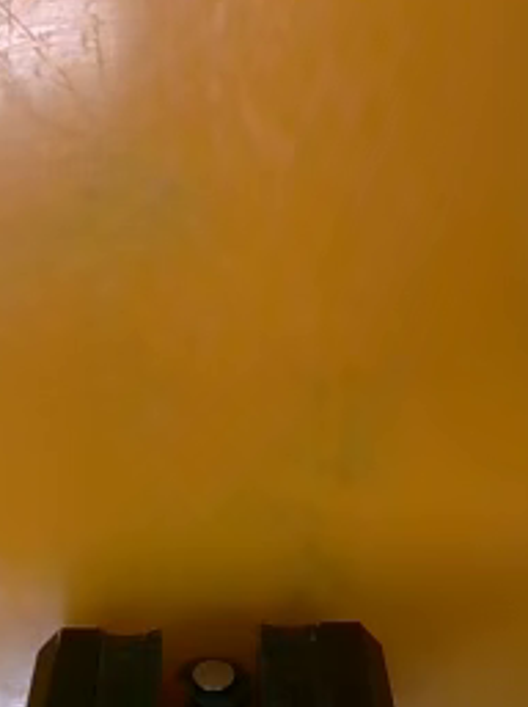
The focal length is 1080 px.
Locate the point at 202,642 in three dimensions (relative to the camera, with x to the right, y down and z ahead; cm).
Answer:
(-0.6, 2.7, 10.9)

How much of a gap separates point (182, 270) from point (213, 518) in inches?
0.94

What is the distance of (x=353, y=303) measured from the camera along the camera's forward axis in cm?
9.6

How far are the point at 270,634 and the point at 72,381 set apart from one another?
0.095 ft

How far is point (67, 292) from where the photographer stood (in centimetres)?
9.8

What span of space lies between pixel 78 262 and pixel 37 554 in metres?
0.029

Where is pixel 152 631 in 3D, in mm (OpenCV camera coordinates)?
(-11, 26, 109)

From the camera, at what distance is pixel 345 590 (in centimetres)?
10.6

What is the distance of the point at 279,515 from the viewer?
0.104m

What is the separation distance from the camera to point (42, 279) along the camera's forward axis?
0.319ft

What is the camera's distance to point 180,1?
88 mm

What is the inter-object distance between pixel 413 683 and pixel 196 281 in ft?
0.143

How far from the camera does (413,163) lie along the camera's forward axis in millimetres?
92

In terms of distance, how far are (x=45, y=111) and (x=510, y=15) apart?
0.133 feet

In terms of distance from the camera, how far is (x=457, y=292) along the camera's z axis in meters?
0.095

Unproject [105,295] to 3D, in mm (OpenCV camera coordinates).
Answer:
(-14, -5, 98)

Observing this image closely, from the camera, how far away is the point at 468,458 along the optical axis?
0.330 ft
